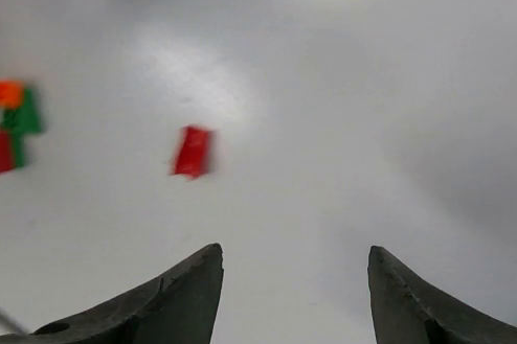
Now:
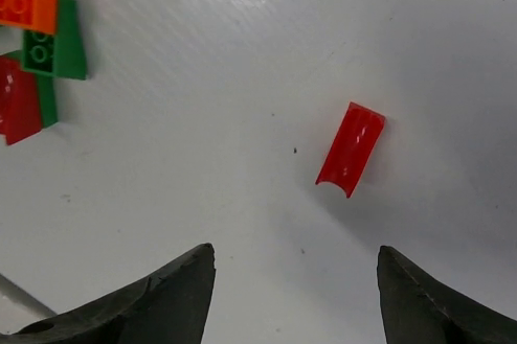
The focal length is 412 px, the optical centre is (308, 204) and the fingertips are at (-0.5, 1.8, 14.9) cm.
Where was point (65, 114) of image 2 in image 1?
[28, 159]
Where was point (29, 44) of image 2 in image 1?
[5, 115]
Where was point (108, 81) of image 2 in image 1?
[54, 135]
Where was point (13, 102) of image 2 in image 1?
out of view
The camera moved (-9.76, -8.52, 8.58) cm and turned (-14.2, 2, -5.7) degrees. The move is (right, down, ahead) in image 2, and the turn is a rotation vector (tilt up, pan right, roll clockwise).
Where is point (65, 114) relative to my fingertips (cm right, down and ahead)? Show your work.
In image 1: (28, 159)
Lens distortion: small
Corrected for the turn = (28, 159) rotated by (14.2, -2, 5.7) degrees = (-3, 16)
Disparity in y = 16 - 114 = -98 px
Pixels from centre = 16 - 204 = -188 px
Depth = (focal length * move down - pixels from centre * move ahead) / disparity = (412 * (-8.52) - (-188) * 8.58) / (-98) = (-3510.24 - (-1613.04)) / (-98) = -1897.2 / (-98) = 19.4 cm
Right of the camera ≈ -11.6 cm
Down from the camera ≈ -4.3 cm
Offset = (right, down, depth) - fingertips = (-11.6, -4.3, 19.4) - (-0.5, 1.8, 14.9) = (-11.1, -6.1, 4.5) cm
Between the fingers? no
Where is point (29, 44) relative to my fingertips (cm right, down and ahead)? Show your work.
In image 1: (5, 115)
Lens distortion: small
Corrected for the turn = (5, 115) rotated by (14.2, -2, 5.7) degrees = (-34, -41)
Disparity in y = -41 - 44 = -85 px
Pixels from centre = -41 - 204 = -245 px
Depth = (focal length * move down - pixels from centre * move ahead) / disparity = (412 * (-8.52) - (-245) * 8.58) / (-85) = (-3510.24 - (-2102.1)) / (-85) = -1408.14 / (-85) = 16.6 cm
Right of the camera ≈ -11.4 cm
Down from the camera ≈ -6.5 cm
Offset = (right, down, depth) - fingertips = (-11.4, -6.5, 16.6) - (-0.5, 1.8, 14.9) = (-10.9, -8.3, 1.7) cm
Between the fingers? no
